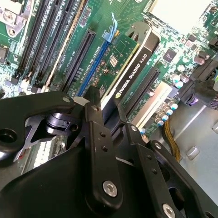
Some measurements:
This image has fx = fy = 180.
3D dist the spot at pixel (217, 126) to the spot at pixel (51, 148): 17.7cm.
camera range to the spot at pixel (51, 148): 20.6cm.
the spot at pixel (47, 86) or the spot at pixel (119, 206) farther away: The spot at pixel (47, 86).
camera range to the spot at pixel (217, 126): 18.4cm.
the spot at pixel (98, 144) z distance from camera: 8.2cm.
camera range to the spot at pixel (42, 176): 6.1cm.
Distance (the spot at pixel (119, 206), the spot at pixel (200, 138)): 16.3cm.
